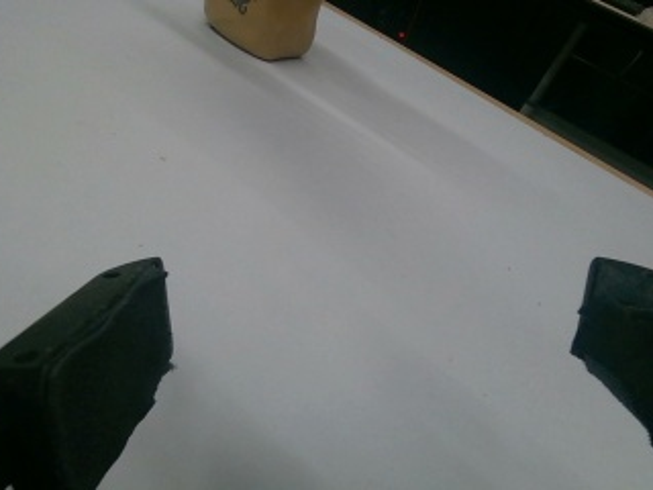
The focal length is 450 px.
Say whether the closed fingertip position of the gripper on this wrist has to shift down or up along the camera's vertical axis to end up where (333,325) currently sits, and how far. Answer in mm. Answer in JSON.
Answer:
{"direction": "down", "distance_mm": 23}

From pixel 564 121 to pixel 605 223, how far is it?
1.488m

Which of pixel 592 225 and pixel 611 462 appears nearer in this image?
pixel 611 462

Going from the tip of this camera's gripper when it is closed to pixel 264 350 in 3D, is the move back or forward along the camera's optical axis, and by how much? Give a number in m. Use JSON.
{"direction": "forward", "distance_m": 0.034}

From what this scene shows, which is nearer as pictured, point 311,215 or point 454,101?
point 311,215

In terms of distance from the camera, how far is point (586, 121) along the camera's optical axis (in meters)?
1.544

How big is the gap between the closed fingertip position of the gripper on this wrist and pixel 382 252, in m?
0.093

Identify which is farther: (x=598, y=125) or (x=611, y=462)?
(x=598, y=125)

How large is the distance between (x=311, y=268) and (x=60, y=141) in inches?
4.71

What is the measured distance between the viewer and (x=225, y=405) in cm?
12.9

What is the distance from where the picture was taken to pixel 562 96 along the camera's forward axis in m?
1.533

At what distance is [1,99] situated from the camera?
0.650 feet

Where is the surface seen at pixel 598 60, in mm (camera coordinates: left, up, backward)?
(-904, 612, -1440)

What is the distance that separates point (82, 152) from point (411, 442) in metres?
0.173

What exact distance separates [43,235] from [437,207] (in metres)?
0.188

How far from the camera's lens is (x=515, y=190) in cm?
30.0

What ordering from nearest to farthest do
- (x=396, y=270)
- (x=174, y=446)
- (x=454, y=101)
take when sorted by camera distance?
(x=174, y=446), (x=396, y=270), (x=454, y=101)

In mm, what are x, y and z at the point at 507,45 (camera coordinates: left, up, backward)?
(-646, 710, -1561)

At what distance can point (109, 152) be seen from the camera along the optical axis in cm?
19.5

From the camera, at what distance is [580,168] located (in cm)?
38.0

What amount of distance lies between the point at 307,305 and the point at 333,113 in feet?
0.568

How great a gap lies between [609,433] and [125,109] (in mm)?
257

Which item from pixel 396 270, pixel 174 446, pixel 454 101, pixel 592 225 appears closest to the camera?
pixel 174 446

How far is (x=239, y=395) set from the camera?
132 millimetres

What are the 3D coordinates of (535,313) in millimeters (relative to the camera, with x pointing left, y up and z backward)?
(-99, -32, -206)

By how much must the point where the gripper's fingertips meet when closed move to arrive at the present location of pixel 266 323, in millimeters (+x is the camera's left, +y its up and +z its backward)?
(32, -21, -42)

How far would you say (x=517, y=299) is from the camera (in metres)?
0.209
